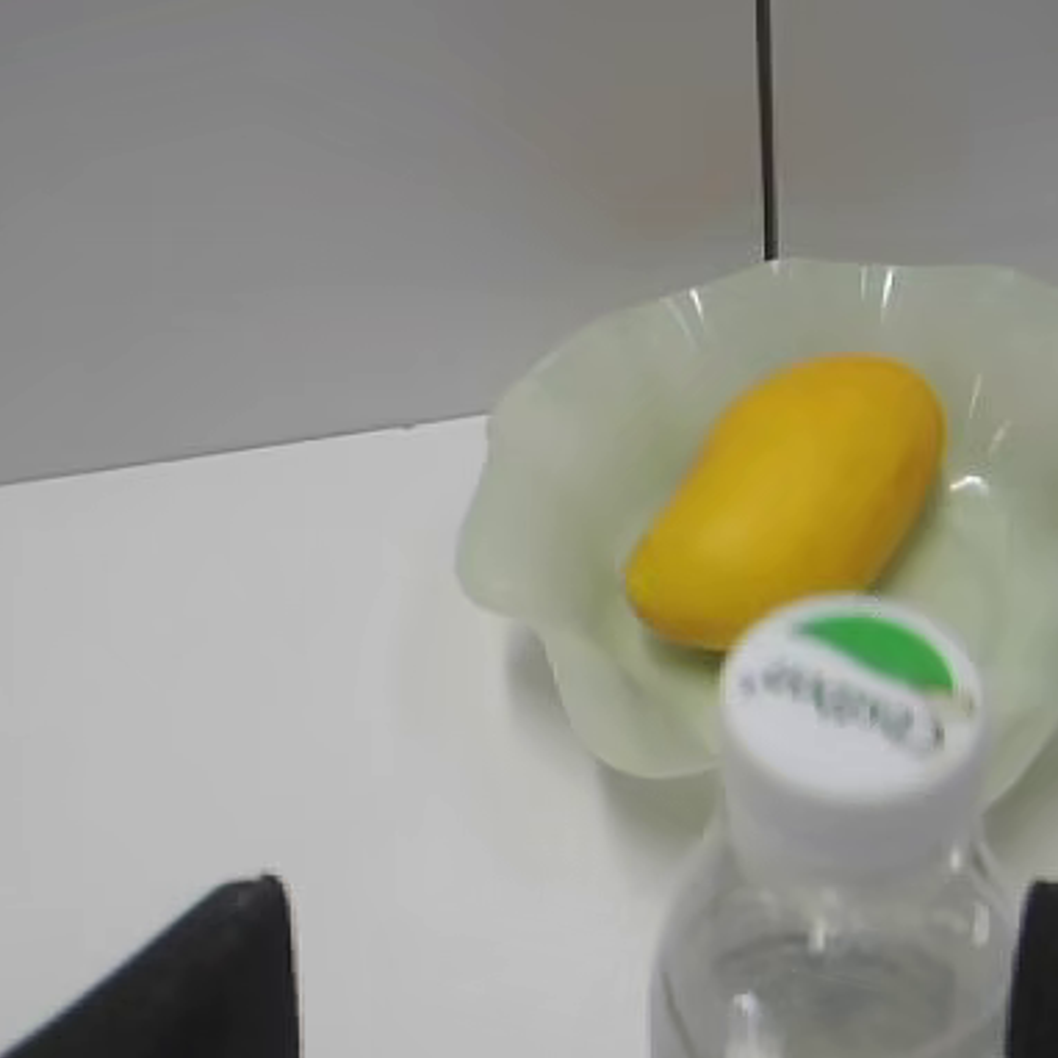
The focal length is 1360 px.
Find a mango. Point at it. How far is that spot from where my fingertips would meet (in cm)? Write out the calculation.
Where the fingertips would meet: at (646, 1013), depth ~ 12.0 cm
Mango: at (801, 494), depth ~ 36.3 cm
Ahead = object depth - fingertip depth = 36.3 - 12.0 = 24.3 cm
Right of the fingertips ~ 4.7 cm
Down from the fingertips ~ -6.7 cm
Total distance = sqrt(ahead**2 + right**2 + down**2) = sqrt(24.3**2 + 4.7**2 + (-6.7)**2) = 25.6 cm
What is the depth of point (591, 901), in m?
0.345
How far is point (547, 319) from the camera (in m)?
0.467
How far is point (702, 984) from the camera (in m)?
0.193
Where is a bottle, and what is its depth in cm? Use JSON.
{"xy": [840, 945], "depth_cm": 18.4}
